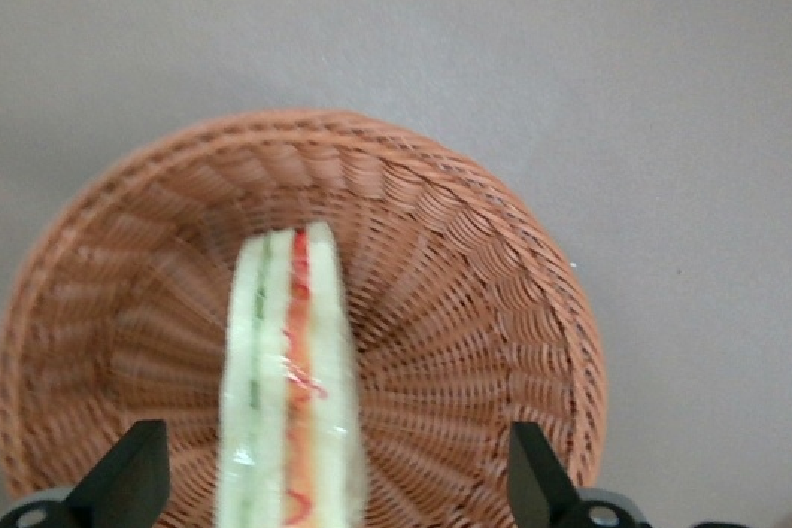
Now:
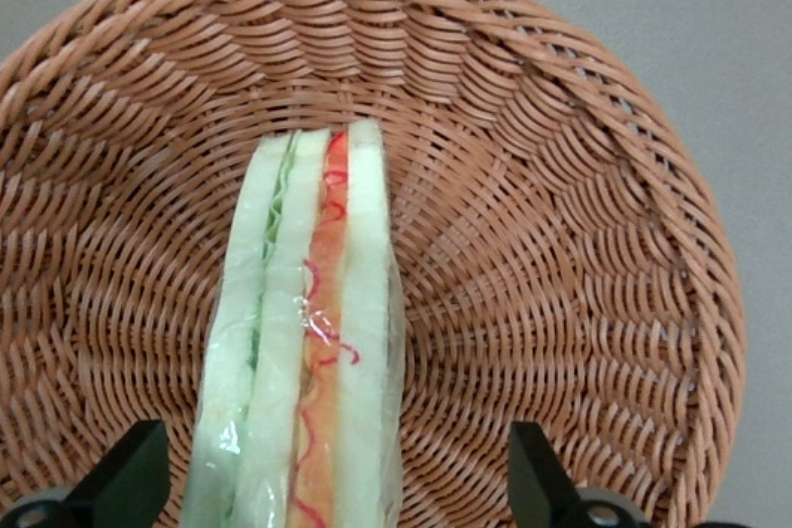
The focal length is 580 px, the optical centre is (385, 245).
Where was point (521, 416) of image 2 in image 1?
[461, 423]
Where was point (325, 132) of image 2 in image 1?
[290, 231]
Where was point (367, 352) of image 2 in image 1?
[330, 390]
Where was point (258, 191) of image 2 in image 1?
[246, 281]
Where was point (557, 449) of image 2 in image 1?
[491, 445]
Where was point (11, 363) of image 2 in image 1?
[73, 421]
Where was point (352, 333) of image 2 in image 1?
[319, 377]
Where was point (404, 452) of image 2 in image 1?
[376, 460]
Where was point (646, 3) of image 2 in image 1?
[519, 109]
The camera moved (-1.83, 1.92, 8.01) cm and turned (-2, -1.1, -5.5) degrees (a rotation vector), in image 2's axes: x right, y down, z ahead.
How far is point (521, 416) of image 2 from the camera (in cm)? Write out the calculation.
Same point in image 1: (461, 423)
Lens distortion: small
Corrected for the turn = (461, 423) rotated by (2, 1.1, 5.5) degrees = (455, 408)
Parallax in x = 455 - 521 = -66 px
Pixels from centre = 455 - 385 = 70 px
Depth = (focal length × move right - pixels from centre × move ahead) / parallax = (580 × (-1.83) - 70 × 8.01) / (-66) = (-1061.4 - 560.7) / (-66) = -1622.1 / (-66) = 24.6 cm
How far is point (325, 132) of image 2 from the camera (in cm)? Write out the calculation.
Same point in image 1: (290, 231)
Lens distortion: small
Corrected for the turn = (290, 231) rotated by (2, 1.1, 5.5) degrees = (304, 202)
Parallax in y = 202 - 132 = 70 px
Pixels from centre = 202 - 245 = -43 px
Depth = (focal length × move down - pixels from centre × move ahead) / parallax = (580 × 1.92 - (-43) × 8.01) / 70 = (1113.6 - (-344.43)) / 70 = 1458.03 / 70 = 20.8 cm
